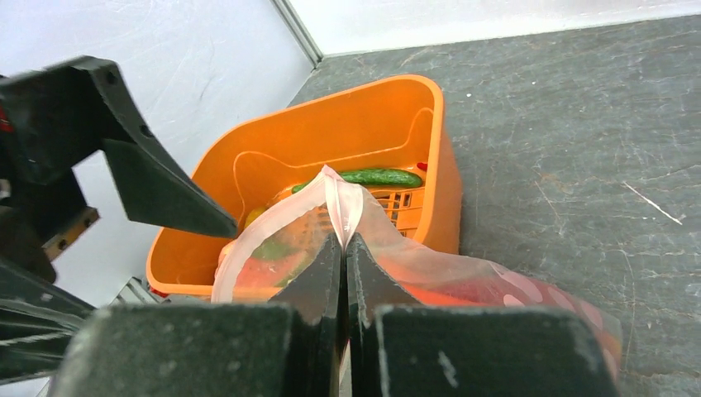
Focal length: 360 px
The image puts the point at 315,73 at a depth of 92.1 cm.
Between the point at 315,73 and the point at 647,206, the distance is 75.7 cm.
The image puts the point at 49,181 at a depth of 17.8 cm.
